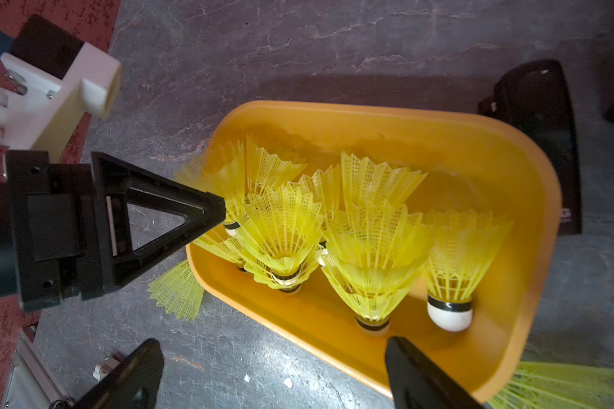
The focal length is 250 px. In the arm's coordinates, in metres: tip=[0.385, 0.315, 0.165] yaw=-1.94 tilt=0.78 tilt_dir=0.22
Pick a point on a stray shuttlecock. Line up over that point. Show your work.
Stray shuttlecock: at (176, 290)
Spot straight below the gripper: (352, 299)
Error right in the image ≈ -0.175 m
Error up in the image ≈ 0.000 m
Image right, in the arm's axes = (cos(yaw), sin(yaw)) = (cos(-1.94), sin(-1.94)) = (-0.361, -0.933)
Image up, in the arm's axes = (-sin(yaw), cos(yaw)) = (0.933, -0.361)
Move = error right × image right + error up × image up = -0.175 × (-0.361, -0.933) + 0.000 × (0.933, -0.361) = (0.063, 0.163) m
New position = tip + move = (0.385, 0.315) + (0.063, 0.163) = (0.448, 0.478) m
Distance to move = √(0.063² + 0.163²) = 0.175 m
Already lined up (within 0.02 m)? 0.175 ≥ 0.02, so no
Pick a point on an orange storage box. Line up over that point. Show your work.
Orange storage box: at (487, 167)
Spot straight below the gripper: (352, 299)
Error right in the image ≈ 0.096 m
Error up in the image ≈ 0.089 m
Image right, in the arm's axes = (cos(yaw), sin(yaw)) = (cos(-1.94), sin(-1.94)) = (-0.361, -0.933)
Image up, in the arm's axes = (-sin(yaw), cos(yaw)) = (0.933, -0.361)
Move = error right × image right + error up × image up = 0.096 × (-0.361, -0.933) + 0.089 × (0.933, -0.361) = (0.048, -0.122) m
New position = tip + move = (0.385, 0.315) + (0.048, -0.122) = (0.433, 0.193) m
Distance to move = √(0.048² + (-0.122)²) = 0.131 m
Already lined up (within 0.02 m)? 0.131 ≥ 0.02, so no
